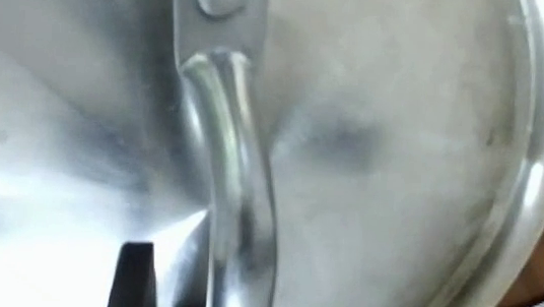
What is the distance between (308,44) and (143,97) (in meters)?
0.040

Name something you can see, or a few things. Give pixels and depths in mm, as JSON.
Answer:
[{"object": "lid", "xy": [103, 119], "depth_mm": 168}]

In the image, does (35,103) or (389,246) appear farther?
(389,246)

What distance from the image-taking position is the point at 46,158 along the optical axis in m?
0.166

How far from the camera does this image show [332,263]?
18.7 centimetres

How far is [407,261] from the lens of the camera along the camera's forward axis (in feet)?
0.628

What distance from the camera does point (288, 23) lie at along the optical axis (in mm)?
173

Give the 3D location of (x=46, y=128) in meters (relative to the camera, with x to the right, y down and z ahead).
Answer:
(-0.051, -0.006, 0.165)

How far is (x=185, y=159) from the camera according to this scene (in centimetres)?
17.3

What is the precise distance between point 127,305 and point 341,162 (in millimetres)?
74

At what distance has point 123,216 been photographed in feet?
0.566

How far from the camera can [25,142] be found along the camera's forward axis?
165 mm

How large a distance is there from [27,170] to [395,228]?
3.56 inches

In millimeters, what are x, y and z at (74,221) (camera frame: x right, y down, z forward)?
(-46, 16, 170)

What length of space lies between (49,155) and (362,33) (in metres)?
0.078

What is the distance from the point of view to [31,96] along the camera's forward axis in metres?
0.163
